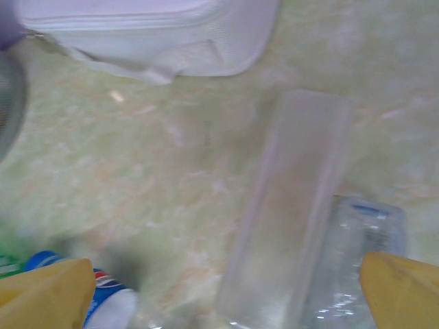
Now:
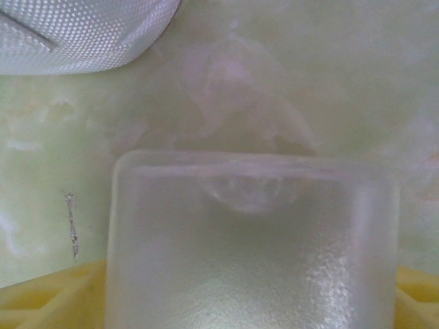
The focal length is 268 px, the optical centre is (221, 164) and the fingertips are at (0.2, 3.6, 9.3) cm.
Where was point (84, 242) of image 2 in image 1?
[213, 140]
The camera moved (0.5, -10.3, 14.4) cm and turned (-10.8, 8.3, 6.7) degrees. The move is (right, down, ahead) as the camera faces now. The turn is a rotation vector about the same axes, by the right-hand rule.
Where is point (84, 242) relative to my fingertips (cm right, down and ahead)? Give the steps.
Match in image 1: (213, 140)
Lens distortion: small
Without the rotation = (213, 140) rotated by (10.8, -8.3, -6.7) degrees = (167, 90)
Parallax in y = 90 - 242 = -152 px
Pixels from centre = 90 - 164 = -74 px
Depth = (focal length · move down - pixels from centre · move ahead) / parallax = (268 · (-10.3) - (-74) · 14.4) / (-152) = (-2760.4 - (-1065.6)) / (-152) = -1694.8 / (-152) = 11.2 cm
Right of the camera = (x - centre x) · depth / focal length = (84 - 221) · 11.2 / 268 = -5.7 cm
Down from the camera = (y - centre y) · depth / focal length = (242 - 164) · 11.2 / 268 = 3.3 cm
From the fingertips = (right, down, depth) - fingertips = (-5.7, 3.3, 11.2) - (0.2, 3.6, 9.3) = (-5.9, -0.3, 1.9) cm
If I closed now, would that point be between the fingertips? no
